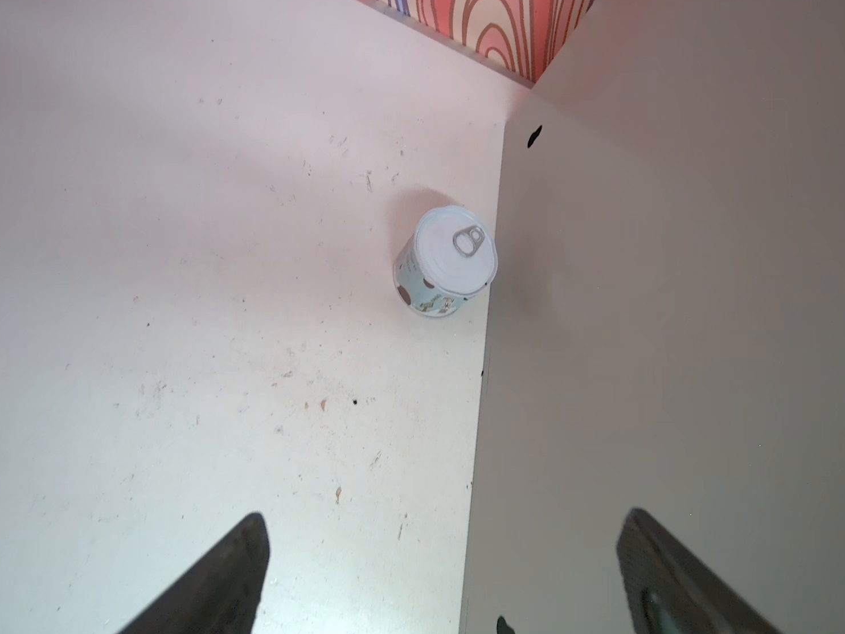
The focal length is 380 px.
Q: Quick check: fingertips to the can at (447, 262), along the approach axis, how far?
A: 23.2 centimetres
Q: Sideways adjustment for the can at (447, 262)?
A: right by 0.9 centimetres
